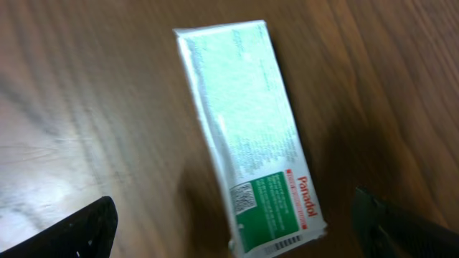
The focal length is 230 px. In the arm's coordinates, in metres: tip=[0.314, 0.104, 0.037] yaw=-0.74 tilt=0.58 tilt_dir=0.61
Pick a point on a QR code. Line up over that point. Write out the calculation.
QR code: pixel (244, 201)
Spot straight below the gripper: (215, 195)
Error right in the picture ≈ 0.012 m
Error up in the picture ≈ 0.000 m
Picture right, in the arm's axes = (cos(yaw), sin(yaw)) = (cos(-0.74), sin(-0.74)) = (0.738, -0.674)
Picture up, in the arm's axes = (-sin(yaw), cos(yaw)) = (0.674, 0.738)
Move = error right × picture right + error up × picture up = 0.012 × (0.738, -0.674) + 0.000 × (0.674, 0.738) = (0.009, -0.008) m
Target = tip + move = (0.314, 0.104) + (0.009, -0.008) = (0.323, 0.096) m
Distance to move = √(0.009² + (-0.008)²) = 0.012 m
Lined up before moving (within 0.02 m)? 0.012 < 0.02, so yes
